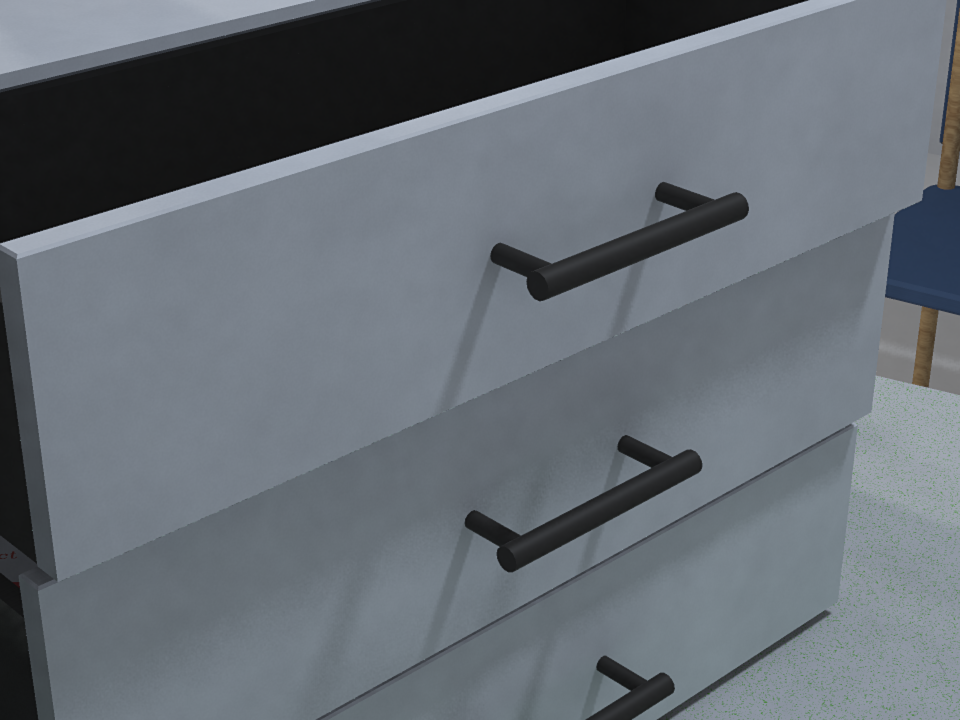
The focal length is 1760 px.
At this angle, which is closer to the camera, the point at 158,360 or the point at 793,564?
the point at 158,360

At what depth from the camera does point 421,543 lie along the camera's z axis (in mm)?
683

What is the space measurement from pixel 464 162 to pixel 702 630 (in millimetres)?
344

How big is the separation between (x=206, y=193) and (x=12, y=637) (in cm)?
17.1

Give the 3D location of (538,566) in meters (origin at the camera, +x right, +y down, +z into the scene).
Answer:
(0.025, 0.087, 0.740)

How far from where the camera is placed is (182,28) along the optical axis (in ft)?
2.199

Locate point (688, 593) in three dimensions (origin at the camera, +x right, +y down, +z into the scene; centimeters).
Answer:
(10.0, 11.2, 84.4)

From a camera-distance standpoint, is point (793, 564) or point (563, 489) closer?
point (563, 489)

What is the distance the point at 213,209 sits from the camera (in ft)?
1.769

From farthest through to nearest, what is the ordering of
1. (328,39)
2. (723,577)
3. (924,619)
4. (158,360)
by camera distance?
(924,619), (723,577), (328,39), (158,360)

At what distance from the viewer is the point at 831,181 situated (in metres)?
0.771

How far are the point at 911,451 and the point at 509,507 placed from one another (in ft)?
1.561

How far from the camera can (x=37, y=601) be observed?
1.845 ft

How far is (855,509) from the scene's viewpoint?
1.050 metres

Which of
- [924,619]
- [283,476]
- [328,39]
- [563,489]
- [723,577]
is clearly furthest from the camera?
[924,619]

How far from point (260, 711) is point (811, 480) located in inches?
13.80

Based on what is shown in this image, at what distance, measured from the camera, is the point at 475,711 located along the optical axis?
75.6 cm

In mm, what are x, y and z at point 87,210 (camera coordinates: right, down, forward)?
(-162, -62, 727)

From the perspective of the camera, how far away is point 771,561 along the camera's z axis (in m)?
0.888

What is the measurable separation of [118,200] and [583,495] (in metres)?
0.231

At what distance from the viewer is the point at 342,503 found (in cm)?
64.4

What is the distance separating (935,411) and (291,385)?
0.677 m
